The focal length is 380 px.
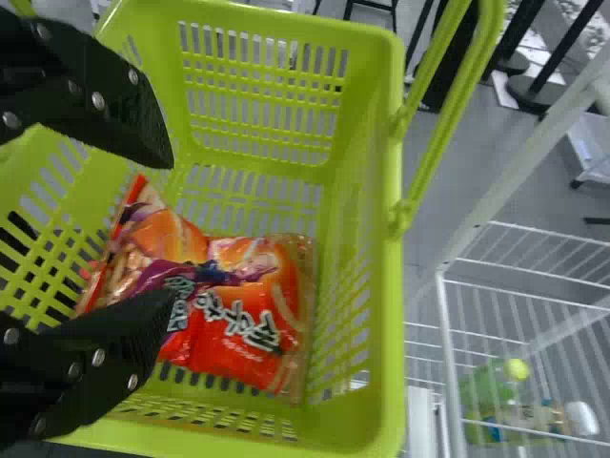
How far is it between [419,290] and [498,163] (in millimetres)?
1502

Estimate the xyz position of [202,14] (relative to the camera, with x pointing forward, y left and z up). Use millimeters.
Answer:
(278, 79, 158)

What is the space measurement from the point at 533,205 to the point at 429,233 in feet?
1.820

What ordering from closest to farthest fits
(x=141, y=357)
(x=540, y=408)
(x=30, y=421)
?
(x=30, y=421) < (x=141, y=357) < (x=540, y=408)

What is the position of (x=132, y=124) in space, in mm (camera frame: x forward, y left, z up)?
(133, 63, 37)

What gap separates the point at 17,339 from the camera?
0.092 metres

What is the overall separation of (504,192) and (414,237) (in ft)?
3.592

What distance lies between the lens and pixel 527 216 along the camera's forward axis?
158.4cm

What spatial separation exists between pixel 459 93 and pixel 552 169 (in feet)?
6.616

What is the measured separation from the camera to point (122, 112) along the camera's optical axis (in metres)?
0.128

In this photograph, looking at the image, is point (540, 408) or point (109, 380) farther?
point (540, 408)

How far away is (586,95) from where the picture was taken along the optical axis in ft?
0.902

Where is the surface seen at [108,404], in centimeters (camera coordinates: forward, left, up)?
(12.3, 6.7, -5.9)

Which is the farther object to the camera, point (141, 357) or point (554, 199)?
point (554, 199)

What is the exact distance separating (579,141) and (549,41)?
1478 millimetres

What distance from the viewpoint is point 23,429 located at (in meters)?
0.092

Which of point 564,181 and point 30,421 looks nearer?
point 30,421

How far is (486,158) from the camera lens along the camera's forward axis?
1780 millimetres

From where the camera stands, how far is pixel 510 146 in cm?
187.2

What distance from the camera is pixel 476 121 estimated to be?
197.0cm

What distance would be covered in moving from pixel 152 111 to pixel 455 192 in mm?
1620

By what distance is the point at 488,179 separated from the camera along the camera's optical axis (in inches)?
66.47

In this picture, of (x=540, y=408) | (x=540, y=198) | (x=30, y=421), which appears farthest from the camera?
(x=540, y=198)
